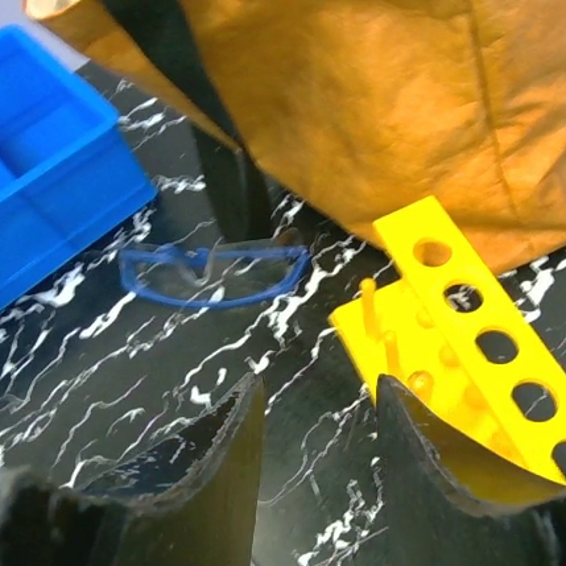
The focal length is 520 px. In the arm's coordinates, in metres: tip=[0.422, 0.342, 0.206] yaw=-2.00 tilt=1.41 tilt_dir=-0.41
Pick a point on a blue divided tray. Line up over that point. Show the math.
Blue divided tray: at (16, 214)
Going straight down, the gripper lands at: (369, 514)
Gap right in the picture ≈ -0.241 m
Gap up in the picture ≈ 0.199 m
Picture right, in the arm's axes = (cos(yaw), sin(yaw)) = (cos(-2.00), sin(-2.00)) = (-0.416, -0.909)
Picture up, in the arm's axes = (-sin(yaw), cos(yaw)) = (0.909, -0.416)
Move = gap right × picture right + gap up × picture up = -0.241 × (-0.416, -0.909) + 0.199 × (0.909, -0.416) = (0.281, 0.136) m
Target = tip + move = (0.422, 0.342) + (0.281, 0.136) = (0.703, 0.478) m
Distance to move = √(0.281² + 0.136²) = 0.312 m
Lined up before the move (within 0.02 m)? 0.312 ≥ 0.02, so no
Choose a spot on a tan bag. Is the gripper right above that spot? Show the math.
Tan bag: at (374, 106)
Going straight down, the gripper lands at: (369, 514)
Gap right in the picture ≈ 0.022 m
Gap up in the picture ≈ 0.195 m
Picture right, in the arm's axes = (cos(yaw), sin(yaw)) = (cos(-2.00), sin(-2.00)) = (-0.416, -0.909)
Picture up, in the arm's axes = (-sin(yaw), cos(yaw)) = (0.909, -0.416)
Move = gap right × picture right + gap up × picture up = 0.022 × (-0.416, -0.909) + 0.195 × (0.909, -0.416) = (0.168, -0.101) m
Target = tip + move = (0.422, 0.342) + (0.168, -0.101) = (0.590, 0.241) m
Distance to move = √(0.168² + (-0.101)²) = 0.196 m
Lined up (within 0.02 m)? 0.196 ≥ 0.02, so no
